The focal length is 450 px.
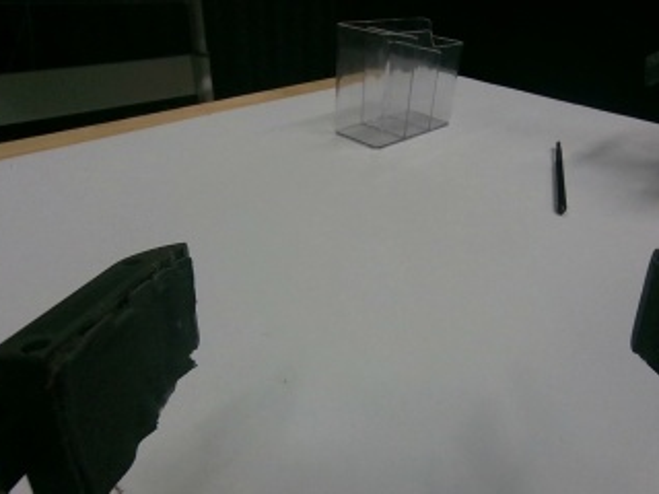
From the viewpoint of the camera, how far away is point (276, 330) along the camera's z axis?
0.727ft

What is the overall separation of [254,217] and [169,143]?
0.16 meters

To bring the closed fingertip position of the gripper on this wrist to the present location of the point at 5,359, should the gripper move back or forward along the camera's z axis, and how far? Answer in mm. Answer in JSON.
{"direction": "back", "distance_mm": 53}

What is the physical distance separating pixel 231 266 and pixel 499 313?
0.499 feet

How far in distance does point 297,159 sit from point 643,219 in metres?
0.29

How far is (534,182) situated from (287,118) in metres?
0.26

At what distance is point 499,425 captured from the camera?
177 millimetres

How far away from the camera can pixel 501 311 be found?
9.18 inches

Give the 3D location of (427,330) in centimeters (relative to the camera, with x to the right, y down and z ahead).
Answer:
(5.0, 4.2, 22.2)

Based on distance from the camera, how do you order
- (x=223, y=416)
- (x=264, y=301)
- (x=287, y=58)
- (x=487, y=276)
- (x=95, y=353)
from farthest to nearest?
1. (x=287, y=58)
2. (x=487, y=276)
3. (x=264, y=301)
4. (x=223, y=416)
5. (x=95, y=353)

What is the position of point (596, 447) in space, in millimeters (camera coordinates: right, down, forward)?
(106, 80, 168)

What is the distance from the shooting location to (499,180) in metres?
0.37

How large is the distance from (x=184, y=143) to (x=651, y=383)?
39.4 cm

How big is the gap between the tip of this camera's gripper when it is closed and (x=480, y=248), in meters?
0.19

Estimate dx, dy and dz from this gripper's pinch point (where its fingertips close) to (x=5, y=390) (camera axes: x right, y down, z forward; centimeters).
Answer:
(-6.0, 1.5, -5.2)

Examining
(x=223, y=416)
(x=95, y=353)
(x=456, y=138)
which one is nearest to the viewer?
(x=95, y=353)

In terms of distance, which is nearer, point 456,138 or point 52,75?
point 456,138

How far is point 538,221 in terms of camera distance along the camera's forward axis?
1.034 feet

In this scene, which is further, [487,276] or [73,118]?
[73,118]

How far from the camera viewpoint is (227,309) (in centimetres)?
23.4

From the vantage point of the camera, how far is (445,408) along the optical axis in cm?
18.4

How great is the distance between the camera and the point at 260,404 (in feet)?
0.61

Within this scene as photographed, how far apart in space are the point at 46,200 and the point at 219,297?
16.9cm

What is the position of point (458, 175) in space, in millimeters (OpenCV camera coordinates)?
(111, -61, 377)

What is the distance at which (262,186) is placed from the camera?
0.35 meters

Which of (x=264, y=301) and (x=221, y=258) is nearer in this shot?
(x=264, y=301)

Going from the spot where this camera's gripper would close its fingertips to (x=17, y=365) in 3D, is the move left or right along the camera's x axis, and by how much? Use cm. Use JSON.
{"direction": "left", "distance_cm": 5.8}
